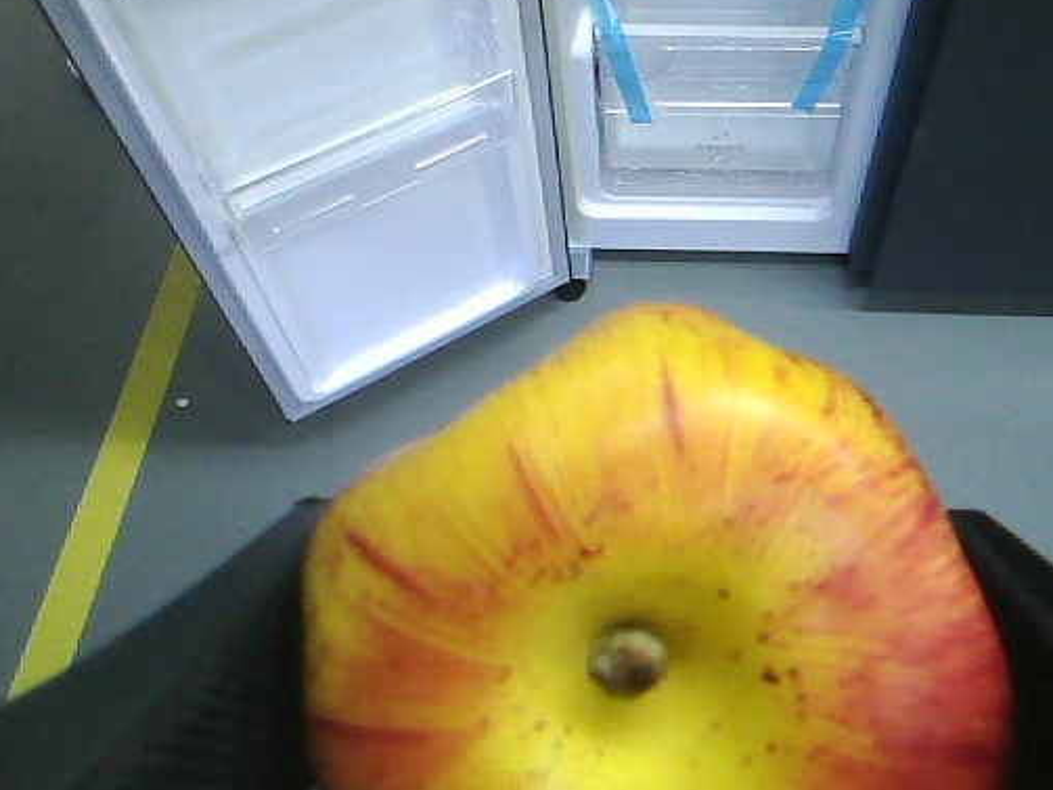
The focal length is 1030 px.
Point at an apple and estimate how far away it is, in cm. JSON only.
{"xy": [658, 610], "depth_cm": 9.6}
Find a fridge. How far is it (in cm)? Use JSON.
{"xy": [402, 82], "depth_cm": 92.2}
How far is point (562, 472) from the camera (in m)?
0.09
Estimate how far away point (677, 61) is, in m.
1.15
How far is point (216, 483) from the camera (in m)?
1.21
